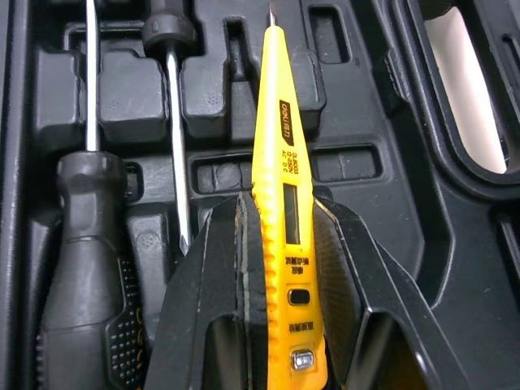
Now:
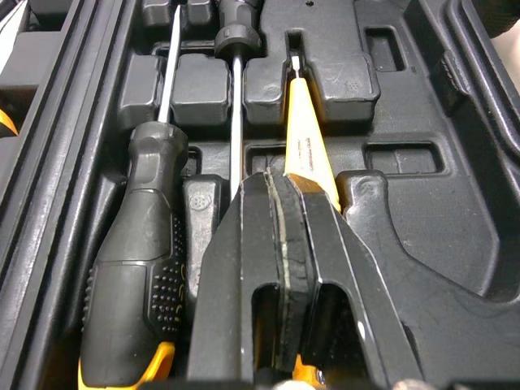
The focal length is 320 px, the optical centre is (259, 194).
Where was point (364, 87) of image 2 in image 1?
[310, 94]
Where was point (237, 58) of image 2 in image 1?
[171, 54]
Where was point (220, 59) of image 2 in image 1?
[151, 59]
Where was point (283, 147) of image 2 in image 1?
[229, 156]
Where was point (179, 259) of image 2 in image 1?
[133, 307]
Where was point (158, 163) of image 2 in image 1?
[94, 204]
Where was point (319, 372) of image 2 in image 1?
out of view
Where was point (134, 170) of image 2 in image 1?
[68, 213]
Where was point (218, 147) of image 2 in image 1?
[160, 161]
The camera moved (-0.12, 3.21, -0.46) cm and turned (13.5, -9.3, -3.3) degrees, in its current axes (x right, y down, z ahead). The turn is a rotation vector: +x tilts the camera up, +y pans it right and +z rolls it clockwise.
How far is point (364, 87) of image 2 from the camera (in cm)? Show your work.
In image 1: (310, 94)
Lens distortion: small
Without the rotation = (310, 94) rotated by (-13.5, 9.3, 3.3) degrees = (365, 175)
Parallax in y = 175 − 87 = 88 px
Pixels from centre = 175 − 194 = -19 px
Depth = (focal length × move down − pixels from centre × move ahead) / parallax = (320 × 3.21 − (-19) × (-0.46)) / 88 = (1027.2 − 8.74) / 88 = 1018.46 / 88 = 11.6 cm
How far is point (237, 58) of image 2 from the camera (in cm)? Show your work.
In image 1: (171, 54)
Lens distortion: small
Without the rotation = (171, 54) rotated by (-13.5, 9.3, 3.3) degrees = (235, 137)
Parallax in y = 137 − 58 = 79 px
Pixels from centre = 137 − 194 = -57 px
Depth = (focal length × move down − pixels from centre × move ahead) / parallax = (320 × 3.21 − (-57) × (-0.46)) / 79 = (1027.2 − 26.22) / 79 = 1000.98 / 79 = 12.7 cm
